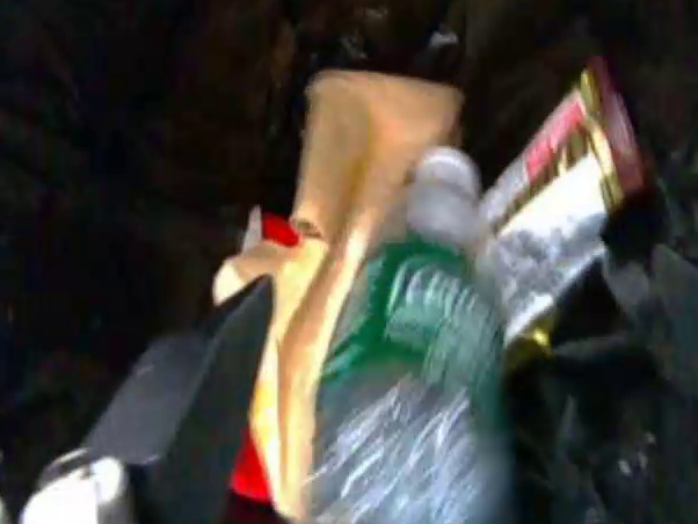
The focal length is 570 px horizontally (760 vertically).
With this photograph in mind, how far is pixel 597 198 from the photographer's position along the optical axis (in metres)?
0.22

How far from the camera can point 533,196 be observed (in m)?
0.24

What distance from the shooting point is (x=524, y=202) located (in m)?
0.25

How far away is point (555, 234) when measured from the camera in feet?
0.78

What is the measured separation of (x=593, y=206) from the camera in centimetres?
22.2
